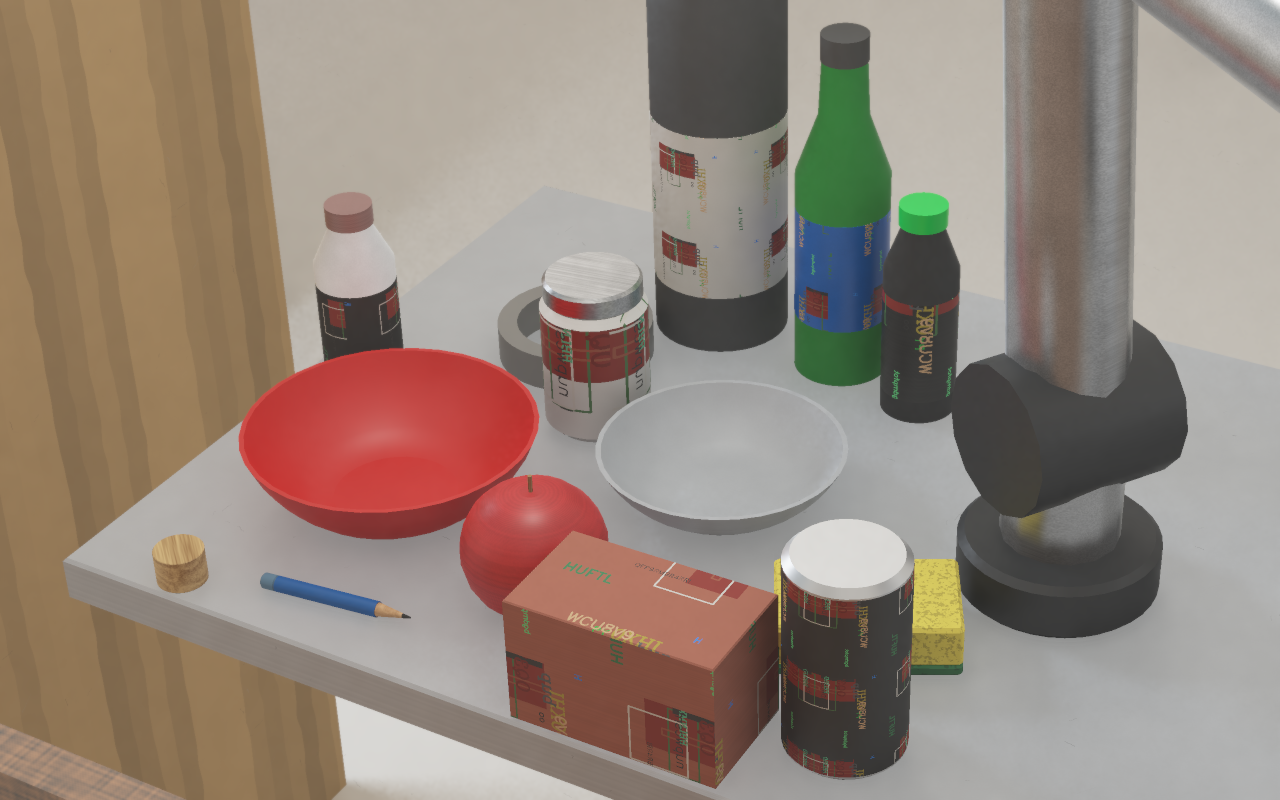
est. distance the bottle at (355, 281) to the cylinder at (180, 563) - 0.2 meters.
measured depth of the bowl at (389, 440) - 1.5 meters.
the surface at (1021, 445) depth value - 1.3 meters.
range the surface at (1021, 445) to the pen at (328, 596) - 0.4 meters.
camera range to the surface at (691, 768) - 1.3 meters.
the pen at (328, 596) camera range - 1.4 meters.
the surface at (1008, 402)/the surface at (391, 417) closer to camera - The surface at (1008, 402).
